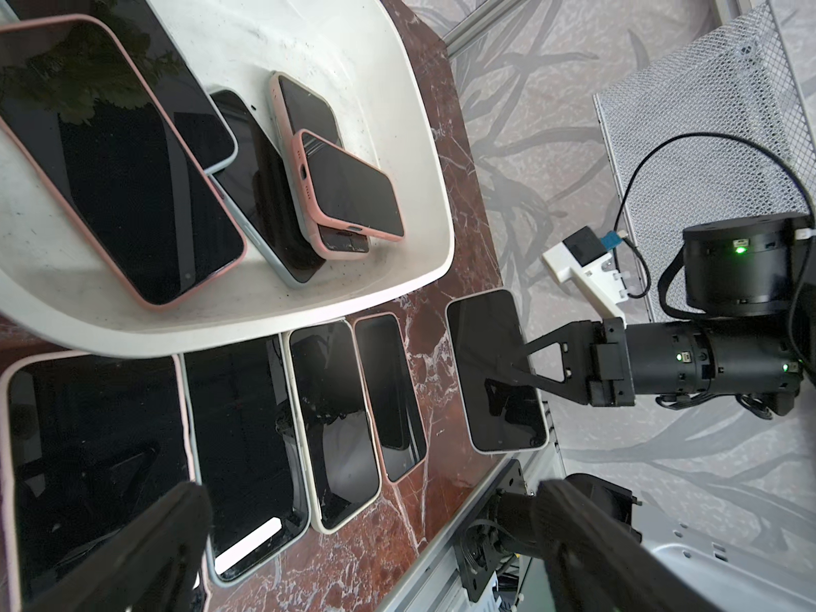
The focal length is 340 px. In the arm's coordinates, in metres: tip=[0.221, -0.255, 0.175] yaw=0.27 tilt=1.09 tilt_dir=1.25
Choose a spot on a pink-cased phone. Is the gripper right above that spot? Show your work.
Pink-cased phone: at (30, 24)
Spot straight below the gripper: (169, 469)
Error right in the image ≈ -0.110 m
Error up in the image ≈ 0.201 m
Image right, in the arm's axes = (cos(yaw), sin(yaw)) = (cos(0.27), sin(0.27)) = (0.964, 0.267)
Image up, in the arm's axes = (-sin(yaw), cos(yaw)) = (-0.267, 0.964)
Move = error right * image right + error up * image up = -0.110 * (0.964, 0.267) + 0.201 * (-0.267, 0.964) = (-0.160, 0.164) m
Goal = tip + move = (0.221, -0.255) + (-0.160, 0.164) = (0.061, -0.091) m
Length of the move = sqrt((-0.160)^2 + 0.164^2) = 0.229 m
Lined up (within 0.02 m)? 0.229 >= 0.02, so no
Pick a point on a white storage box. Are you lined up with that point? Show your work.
White storage box: at (3, 234)
Spot straight below the gripper: (169, 469)
Error right in the image ≈ -0.093 m
Error up in the image ≈ 0.100 m
Image right, in the arm's axes = (cos(yaw), sin(yaw)) = (cos(0.27), sin(0.27)) = (0.964, 0.267)
Image up, in the arm's axes = (-sin(yaw), cos(yaw)) = (-0.267, 0.964)
Move = error right * image right + error up * image up = -0.093 * (0.964, 0.267) + 0.100 * (-0.267, 0.964) = (-0.116, 0.072) m
Goal = tip + move = (0.221, -0.255) + (-0.116, 0.072) = (0.105, -0.183) m
Length of the move = sqrt((-0.116)^2 + 0.072^2) = 0.137 m
Lined up (within 0.02 m)? 0.137 >= 0.02, so no
